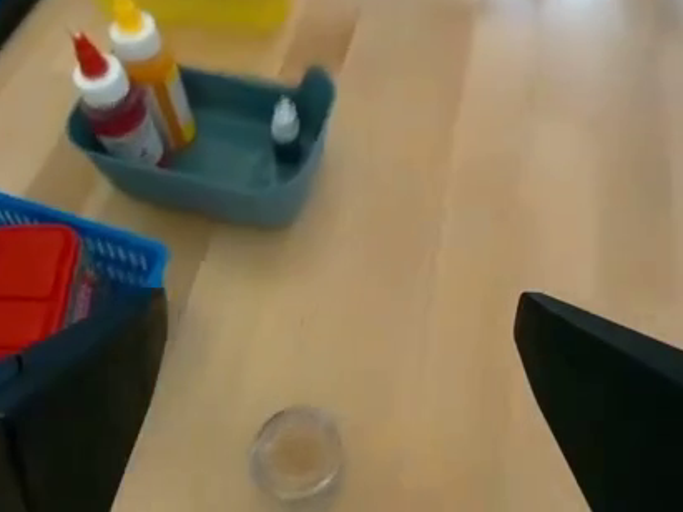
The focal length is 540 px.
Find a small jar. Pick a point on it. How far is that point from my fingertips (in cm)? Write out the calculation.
Where the fingertips would meet: at (339, 313), depth: about 11.0 cm
Small jar: at (296, 452), depth: about 27.9 cm
Forward = object depth - fingertip depth = 27.9 - 11.0 = 16.9 cm
Right of the fingertips: about -0.6 cm
Down from the fingertips: about 10.2 cm
Total distance = sqrt(forward^2 + right^2 + down^2) = sqrt(16.9^2 + (-0.6)^2 + 10.2^2) = 19.7 cm
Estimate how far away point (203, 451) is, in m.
0.28
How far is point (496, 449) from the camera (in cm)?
27.5
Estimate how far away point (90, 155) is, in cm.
31.4
